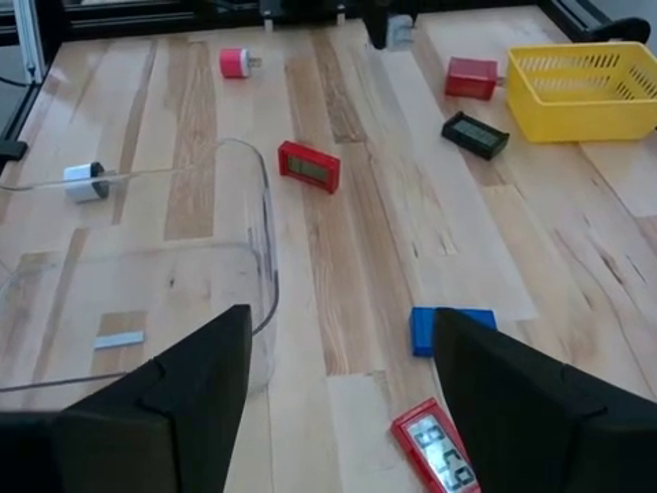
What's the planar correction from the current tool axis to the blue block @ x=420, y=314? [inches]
right 3.2 in, down 4.4 in
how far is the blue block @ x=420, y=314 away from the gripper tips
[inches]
9.8 in
